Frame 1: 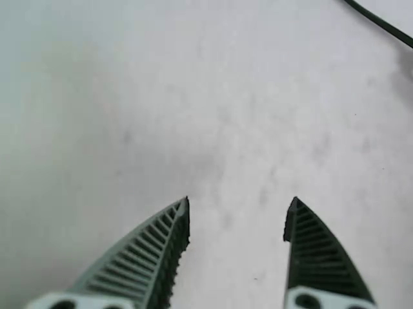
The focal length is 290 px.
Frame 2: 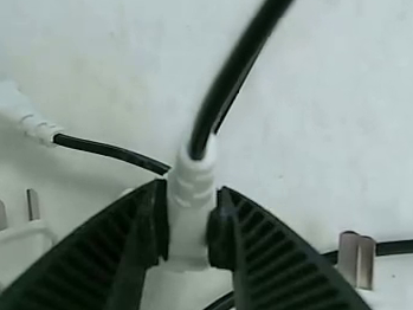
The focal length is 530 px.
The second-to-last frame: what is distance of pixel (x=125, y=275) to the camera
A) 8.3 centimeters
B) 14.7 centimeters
A
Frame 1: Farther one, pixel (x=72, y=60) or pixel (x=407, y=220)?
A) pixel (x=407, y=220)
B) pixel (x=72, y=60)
B
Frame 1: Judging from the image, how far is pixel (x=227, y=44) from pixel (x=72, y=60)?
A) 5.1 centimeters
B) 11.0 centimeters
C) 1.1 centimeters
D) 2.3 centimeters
B
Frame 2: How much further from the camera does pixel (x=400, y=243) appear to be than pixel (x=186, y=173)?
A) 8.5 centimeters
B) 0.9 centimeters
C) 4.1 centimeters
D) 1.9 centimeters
C
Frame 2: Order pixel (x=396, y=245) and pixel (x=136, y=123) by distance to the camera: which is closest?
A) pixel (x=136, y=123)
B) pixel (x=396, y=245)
B
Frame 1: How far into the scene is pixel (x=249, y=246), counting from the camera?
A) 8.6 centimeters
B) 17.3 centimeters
B
